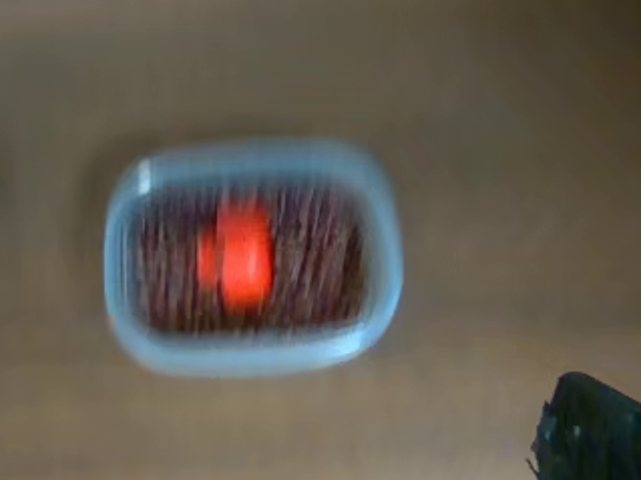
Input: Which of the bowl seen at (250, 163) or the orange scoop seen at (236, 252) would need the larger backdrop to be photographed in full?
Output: The bowl.
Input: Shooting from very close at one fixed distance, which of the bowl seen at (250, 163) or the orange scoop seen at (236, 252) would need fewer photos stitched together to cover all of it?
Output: The orange scoop.
